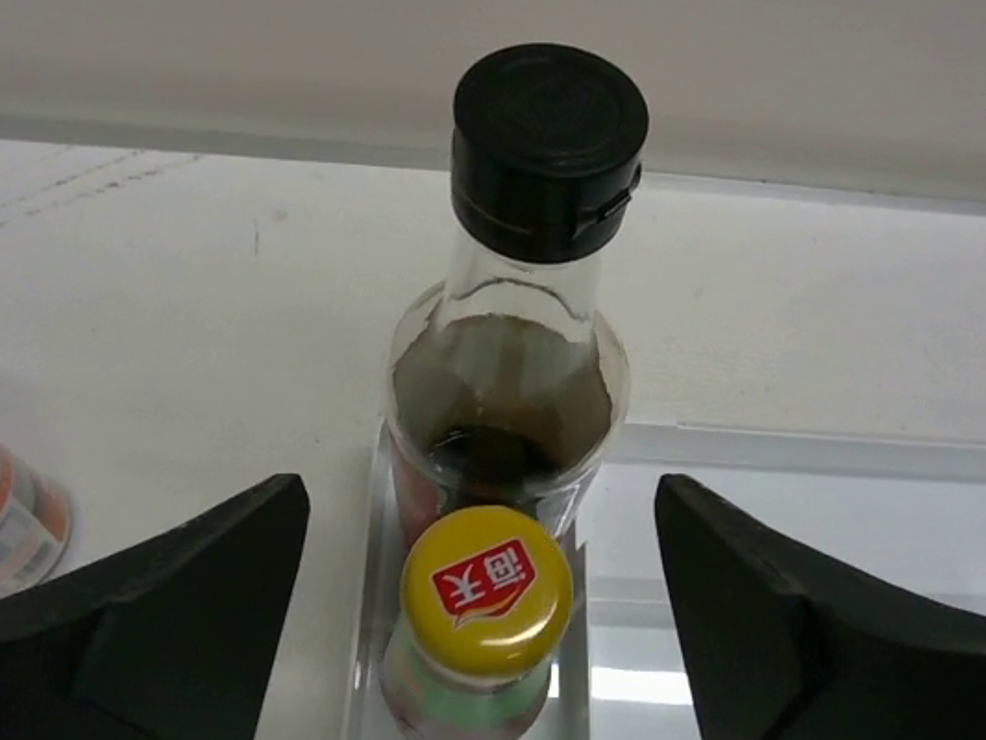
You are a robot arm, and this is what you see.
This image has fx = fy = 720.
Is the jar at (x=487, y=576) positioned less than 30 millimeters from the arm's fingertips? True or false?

true

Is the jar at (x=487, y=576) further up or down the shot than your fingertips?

down

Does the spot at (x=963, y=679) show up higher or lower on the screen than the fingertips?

lower

